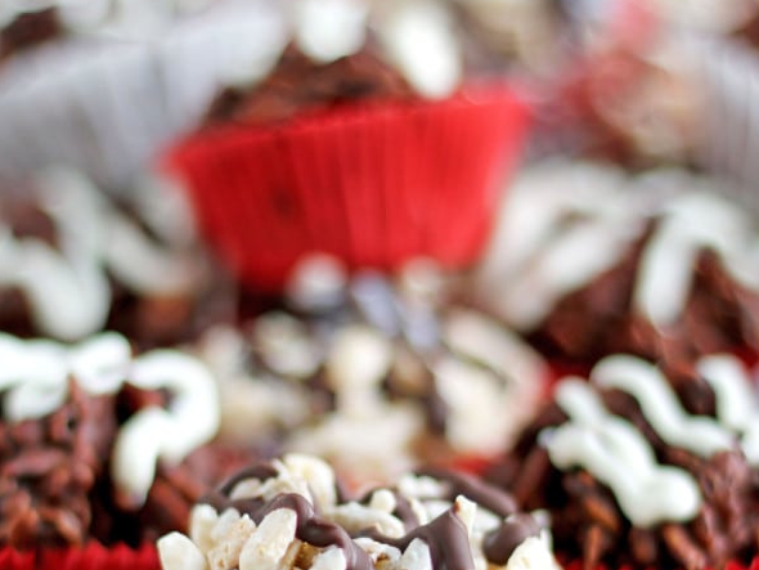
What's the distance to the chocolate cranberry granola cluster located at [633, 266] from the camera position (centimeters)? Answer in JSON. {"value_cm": 33.0}
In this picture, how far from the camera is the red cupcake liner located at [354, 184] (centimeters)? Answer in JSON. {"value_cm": 31.7}
